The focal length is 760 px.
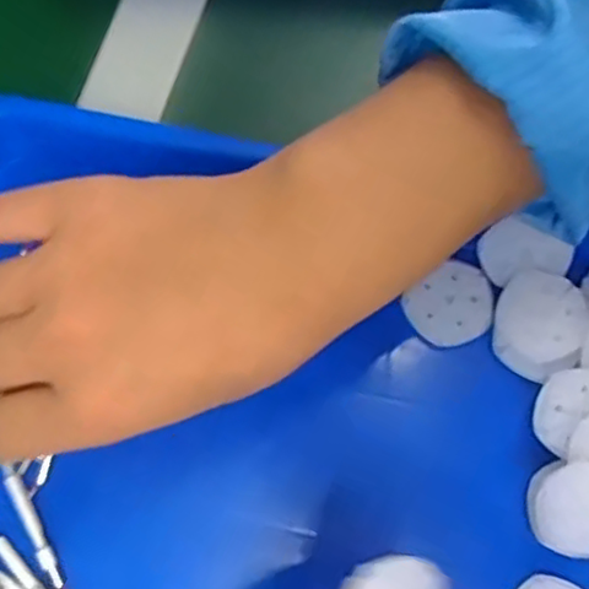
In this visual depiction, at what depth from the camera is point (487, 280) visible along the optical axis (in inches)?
13.20

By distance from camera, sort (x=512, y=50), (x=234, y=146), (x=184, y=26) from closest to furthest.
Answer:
(x=512, y=50), (x=234, y=146), (x=184, y=26)

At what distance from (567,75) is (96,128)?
19.5 cm

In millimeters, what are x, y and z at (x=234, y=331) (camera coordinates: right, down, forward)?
(-19, 12, 245)

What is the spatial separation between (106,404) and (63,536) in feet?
0.313

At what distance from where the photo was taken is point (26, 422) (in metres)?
0.255

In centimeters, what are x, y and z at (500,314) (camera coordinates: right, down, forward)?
(8.8, 0.9, 32.8)

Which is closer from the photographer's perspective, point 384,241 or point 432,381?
point 384,241

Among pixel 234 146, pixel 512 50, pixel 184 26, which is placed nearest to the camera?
pixel 512 50

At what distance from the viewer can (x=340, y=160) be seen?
24.7cm

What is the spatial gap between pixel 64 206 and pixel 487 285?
0.183 meters

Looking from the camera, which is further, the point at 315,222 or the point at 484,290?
the point at 484,290

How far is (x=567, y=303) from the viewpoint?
0.325 meters

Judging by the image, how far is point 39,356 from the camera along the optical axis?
9.78 inches

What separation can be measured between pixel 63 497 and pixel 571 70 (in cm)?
24.6

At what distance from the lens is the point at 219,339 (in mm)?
244

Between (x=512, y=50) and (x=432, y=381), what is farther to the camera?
(x=432, y=381)

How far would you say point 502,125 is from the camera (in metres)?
0.241

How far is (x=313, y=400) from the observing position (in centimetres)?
33.5

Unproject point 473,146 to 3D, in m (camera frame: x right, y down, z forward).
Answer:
(0.057, -0.047, 0.243)

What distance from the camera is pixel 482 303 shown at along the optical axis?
1.095 ft

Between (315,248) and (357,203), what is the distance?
0.020m
